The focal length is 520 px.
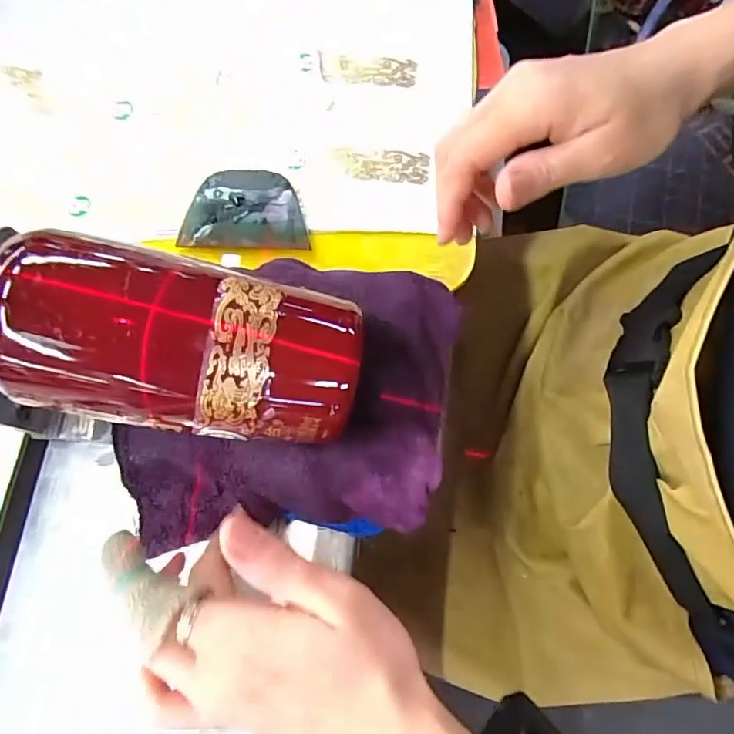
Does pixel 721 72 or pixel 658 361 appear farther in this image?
pixel 658 361

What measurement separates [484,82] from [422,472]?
307 mm

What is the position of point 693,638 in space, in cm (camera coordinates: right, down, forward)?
(21.1, 17.6, 33.9)

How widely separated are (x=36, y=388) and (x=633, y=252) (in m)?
0.45

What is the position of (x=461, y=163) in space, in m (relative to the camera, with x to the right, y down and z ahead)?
(0.048, -0.103, 0.264)

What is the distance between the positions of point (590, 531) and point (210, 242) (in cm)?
31.6

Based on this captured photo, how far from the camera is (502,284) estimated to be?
473mm

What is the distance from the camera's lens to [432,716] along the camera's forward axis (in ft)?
0.72

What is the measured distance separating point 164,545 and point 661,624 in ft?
1.05

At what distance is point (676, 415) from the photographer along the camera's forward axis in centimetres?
19.7

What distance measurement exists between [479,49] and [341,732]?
0.45m

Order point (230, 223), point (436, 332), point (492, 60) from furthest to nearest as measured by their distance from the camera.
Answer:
point (492, 60)
point (230, 223)
point (436, 332)

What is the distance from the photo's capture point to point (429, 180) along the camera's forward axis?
0.37 m

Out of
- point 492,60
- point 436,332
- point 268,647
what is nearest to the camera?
point 268,647

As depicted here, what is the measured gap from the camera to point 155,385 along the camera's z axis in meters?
0.24

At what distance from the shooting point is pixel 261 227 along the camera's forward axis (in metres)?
0.35

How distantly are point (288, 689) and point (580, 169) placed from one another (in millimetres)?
267

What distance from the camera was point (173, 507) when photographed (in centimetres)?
30.8

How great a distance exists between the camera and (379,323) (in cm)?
30.0

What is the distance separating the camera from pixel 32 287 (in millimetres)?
211

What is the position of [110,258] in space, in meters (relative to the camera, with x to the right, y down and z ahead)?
(-0.118, -0.050, 0.242)

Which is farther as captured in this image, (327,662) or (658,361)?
(658,361)
